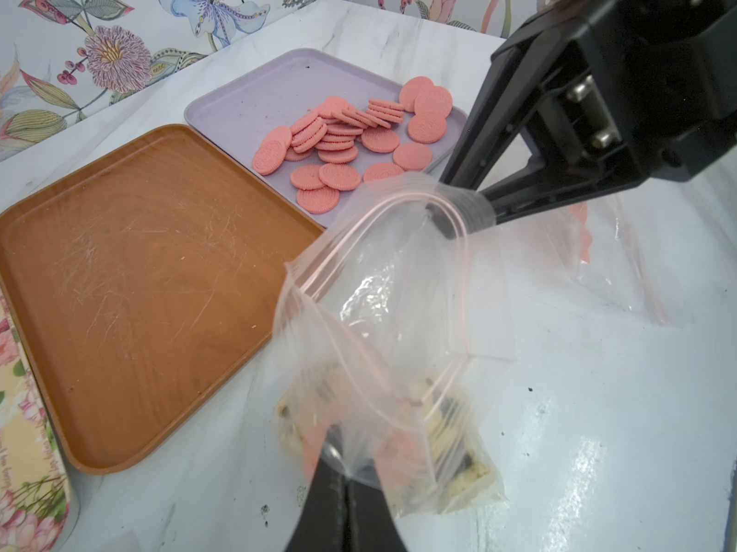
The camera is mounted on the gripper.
Q: What's the z-distance of the spot at (x=695, y=116) from the camera? Use centimetres.
A: Approximately 10.9 cm.
Q: Determine whether the spot at (x=277, y=118) is located at a distance greater than 60 cm from the camera. (Y/N)
A: N.
Q: Distance of the spot at (x=306, y=212) from the lens? Use centimetres.
A: Approximately 27.7 cm.
Q: Determine whether the spot at (x=86, y=384) is positioned farther from the camera than the spot at (x=87, y=136). (Y/N)
A: N.
Q: Quick one: depth of the spot at (x=187, y=285)? Use centimetres.
A: Approximately 25.1 cm.
Q: I'd like to know the distance between the spot at (x=187, y=285) and the spot at (x=86, y=384). Use centimetres.
A: Approximately 9.1 cm.
Q: What depth would a depth sensor at the camera report for the spot at (x=418, y=81)? Use centimetres.
A: Approximately 37.6 cm.
